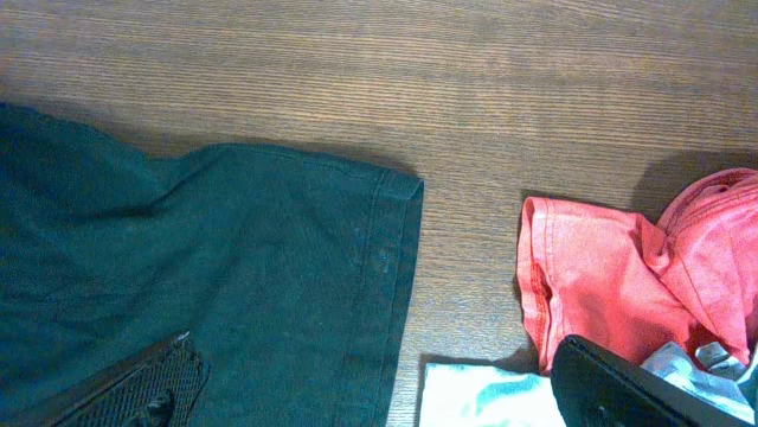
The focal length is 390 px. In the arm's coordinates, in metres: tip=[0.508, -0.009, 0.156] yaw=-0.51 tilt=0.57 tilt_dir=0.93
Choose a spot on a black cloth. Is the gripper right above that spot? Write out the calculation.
Black cloth: at (238, 243)
Where the gripper would land: (356, 299)
Offset right in the picture ≈ -0.077 m
Offset up in the picture ≈ 0.035 m
Picture right, in the arm's axes = (cos(yaw), sin(yaw)) = (cos(-0.51), sin(-0.51)) = (0.873, -0.488)
Picture up, in the arm's axes = (-sin(yaw), cos(yaw)) = (0.488, 0.873)
Move = offset right × picture right + offset up × picture up = -0.077 × (0.873, -0.488) + 0.035 × (0.488, 0.873) = (-0.050, 0.068) m
Goal = tip + move = (0.508, -0.009) + (-0.050, 0.068) = (0.458, 0.059) m
Length of the move = √((-0.050)² + 0.068²) = 0.084 m
Lined up (within 0.02 m)? 0.084 ≥ 0.02, so no
